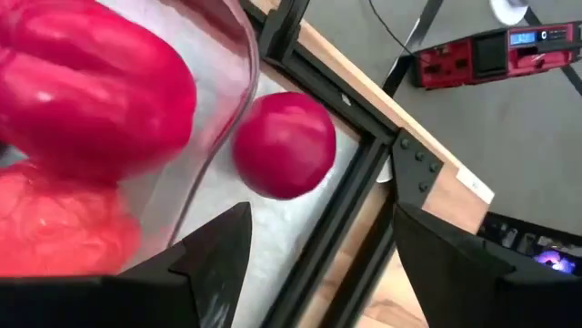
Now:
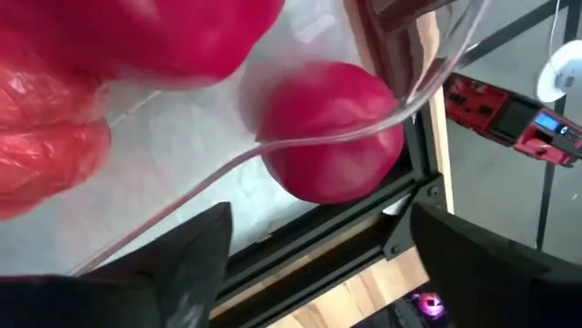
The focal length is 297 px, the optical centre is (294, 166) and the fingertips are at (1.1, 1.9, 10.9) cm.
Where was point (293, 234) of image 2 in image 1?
[316, 239]
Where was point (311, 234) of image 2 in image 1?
[330, 231]
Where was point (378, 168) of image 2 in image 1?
[325, 143]
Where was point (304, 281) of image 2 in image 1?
[355, 274]
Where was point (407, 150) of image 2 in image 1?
[362, 127]
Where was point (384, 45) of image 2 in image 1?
[288, 69]
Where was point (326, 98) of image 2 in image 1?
[262, 121]
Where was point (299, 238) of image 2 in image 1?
[322, 239]
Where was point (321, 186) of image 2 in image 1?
[292, 178]
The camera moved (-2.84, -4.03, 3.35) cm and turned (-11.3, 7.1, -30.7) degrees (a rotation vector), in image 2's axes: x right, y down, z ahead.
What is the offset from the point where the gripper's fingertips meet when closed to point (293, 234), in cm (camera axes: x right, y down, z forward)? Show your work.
In image 1: (316, 239)
Lens distortion: small
Corrected for the turn = (316, 239) rotated by (11.3, -7.1, 30.7) degrees = (256, 173)
Shift in y = 173 - 234 = -61 px
Pixels from centre = 173 - 166 = 7 px
Depth = (focal length * move down - pixels from centre * move ahead) / shift = (297 * (-4.03) - 7 * 3.35) / (-61) = (-1196.91 - 23.45) / (-61) = -1220.36 / (-61) = 20.0 cm
Right of the camera = (x - centre x) * depth / focal length = (293 - 294) * 20.0 / 297 = -0.1 cm
Down from the camera = (y - centre y) * depth / focal length = (234 - 166) * 20.0 / 297 = 4.6 cm
From the fingertips = (right, down, depth) - fingertips = (-0.1, 4.6, 20.0) - (1.1, 1.9, 10.9) = (-1.2, 2.7, 9.1) cm
Between the fingers? no
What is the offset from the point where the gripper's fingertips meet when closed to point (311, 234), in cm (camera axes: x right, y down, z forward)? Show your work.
In image 1: (330, 231)
Lens distortion: small
Corrected for the turn = (330, 231) rotated by (11.3, -7.1, 30.7) degrees = (272, 173)
Shift in y = 173 - 234 = -61 px
Pixels from centre = 173 - 166 = 7 px
Depth = (focal length * move down - pixels from centre * move ahead) / shift = (297 * (-4.03) - 7 * 3.35) / (-61) = (-1196.91 - 23.45) / (-61) = -1220.36 / (-61) = 20.0 cm
Right of the camera = (x - centre x) * depth / focal length = (311 - 294) * 20.0 / 297 = 1.1 cm
Down from the camera = (y - centre y) * depth / focal length = (234 - 166) * 20.0 / 297 = 4.6 cm
From the fingertips = (right, down, depth) - fingertips = (1.1, 4.6, 20.0) - (1.1, 1.9, 10.9) = (0.0, 2.7, 9.1) cm
Between the fingers? no
